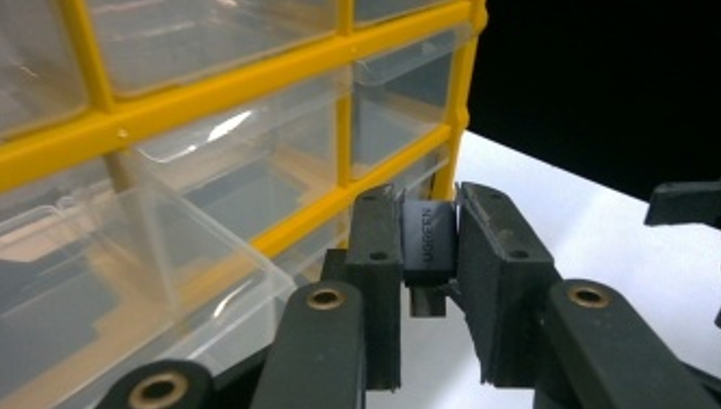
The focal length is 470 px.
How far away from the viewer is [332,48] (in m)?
0.23

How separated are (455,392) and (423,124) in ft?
0.62

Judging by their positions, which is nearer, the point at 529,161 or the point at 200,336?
the point at 200,336

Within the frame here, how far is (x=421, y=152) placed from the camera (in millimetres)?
349

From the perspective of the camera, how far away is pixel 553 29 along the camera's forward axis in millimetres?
1092

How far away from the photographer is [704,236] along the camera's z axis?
45.3cm

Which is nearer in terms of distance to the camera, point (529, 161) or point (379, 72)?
point (379, 72)

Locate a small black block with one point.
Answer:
(429, 245)

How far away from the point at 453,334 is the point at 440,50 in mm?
208

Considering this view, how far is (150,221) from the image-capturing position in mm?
172

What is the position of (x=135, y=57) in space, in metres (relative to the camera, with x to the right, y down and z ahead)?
(-0.079, -0.052, 0.169)

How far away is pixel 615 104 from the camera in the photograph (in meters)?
1.05

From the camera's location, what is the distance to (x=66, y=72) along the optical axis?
0.15m

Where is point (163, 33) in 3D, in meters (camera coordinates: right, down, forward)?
(-0.071, -0.062, 0.173)

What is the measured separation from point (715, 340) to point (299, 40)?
1.269ft

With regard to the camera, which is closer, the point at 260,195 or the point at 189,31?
the point at 189,31

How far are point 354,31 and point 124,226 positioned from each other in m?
0.15

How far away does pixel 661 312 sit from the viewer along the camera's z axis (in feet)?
1.24
